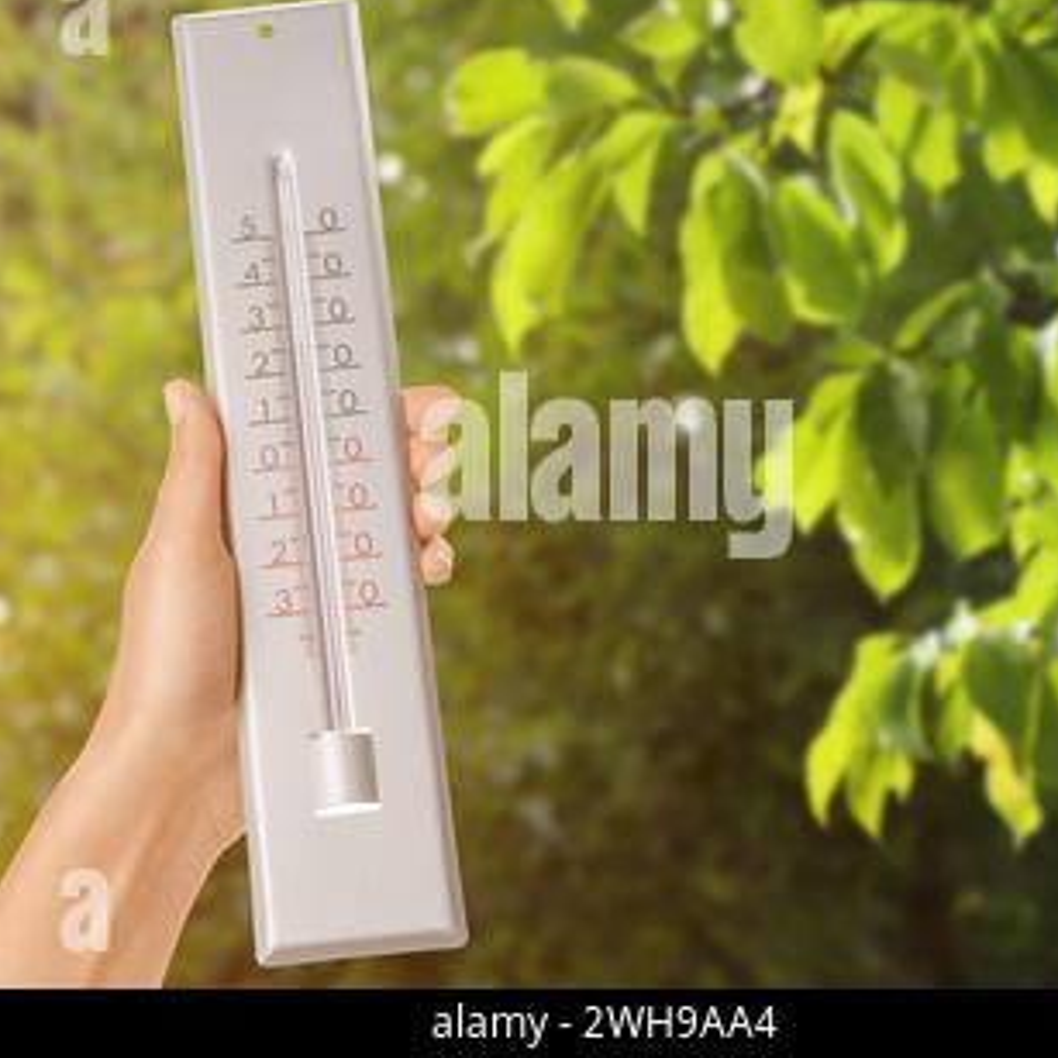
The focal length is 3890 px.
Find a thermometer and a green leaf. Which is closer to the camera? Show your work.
Thermometer: pixel (318, 487), depth: about 134.0 cm
Green leaf: pixel (728, 263), depth: about 183.4 cm
Comparison: 134.0 < 183.4
Answer: thermometer
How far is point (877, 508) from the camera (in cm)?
185.7
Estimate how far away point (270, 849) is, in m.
1.337
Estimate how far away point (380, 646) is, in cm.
134.6
